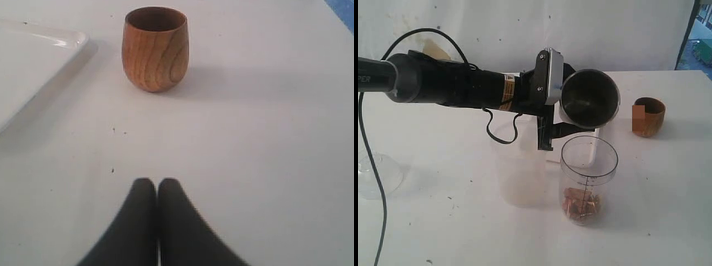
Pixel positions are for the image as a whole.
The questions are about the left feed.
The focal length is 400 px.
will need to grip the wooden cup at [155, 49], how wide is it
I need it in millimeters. 73
